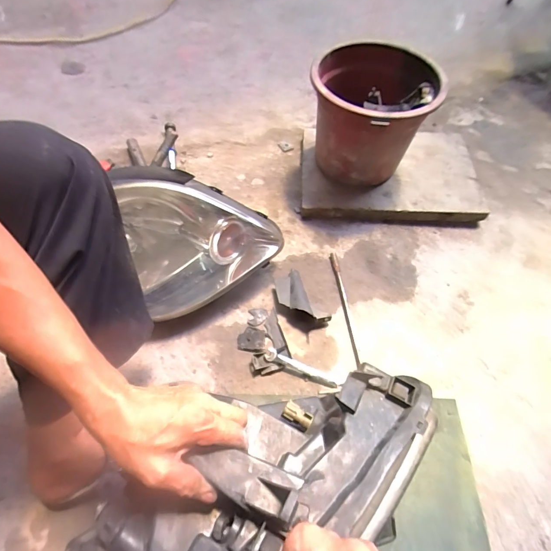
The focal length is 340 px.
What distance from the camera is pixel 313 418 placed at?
0.409 metres

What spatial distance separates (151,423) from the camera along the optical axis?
0.296m

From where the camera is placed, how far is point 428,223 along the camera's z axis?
83.2 centimetres

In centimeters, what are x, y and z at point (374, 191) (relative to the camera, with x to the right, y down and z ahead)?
(23.4, -19.9, 80.6)

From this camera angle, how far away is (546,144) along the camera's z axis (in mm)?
1014

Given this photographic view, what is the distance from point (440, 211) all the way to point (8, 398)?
930mm

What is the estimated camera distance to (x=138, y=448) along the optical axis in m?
0.286

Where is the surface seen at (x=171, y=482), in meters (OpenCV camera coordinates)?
(-0.088, 0.175, 0.288)

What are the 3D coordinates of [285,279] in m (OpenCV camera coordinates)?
(0.021, 0.008, 0.708)

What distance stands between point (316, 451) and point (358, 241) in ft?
1.689

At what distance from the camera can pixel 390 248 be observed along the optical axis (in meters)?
0.773

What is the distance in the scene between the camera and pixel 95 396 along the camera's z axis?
0.963 feet

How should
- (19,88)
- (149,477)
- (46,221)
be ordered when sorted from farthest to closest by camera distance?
(19,88), (46,221), (149,477)

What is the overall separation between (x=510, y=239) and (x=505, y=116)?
52.0cm

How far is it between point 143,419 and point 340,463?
7.43 inches

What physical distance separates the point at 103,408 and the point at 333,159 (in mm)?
661

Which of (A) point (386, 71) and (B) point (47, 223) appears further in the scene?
(A) point (386, 71)

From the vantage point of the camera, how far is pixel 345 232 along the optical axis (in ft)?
2.587

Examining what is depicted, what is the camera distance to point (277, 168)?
88.0cm

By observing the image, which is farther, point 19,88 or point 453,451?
point 19,88

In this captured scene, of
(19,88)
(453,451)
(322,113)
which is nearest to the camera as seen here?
(453,451)

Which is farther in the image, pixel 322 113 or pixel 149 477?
pixel 322 113

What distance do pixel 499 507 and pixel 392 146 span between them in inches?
25.99
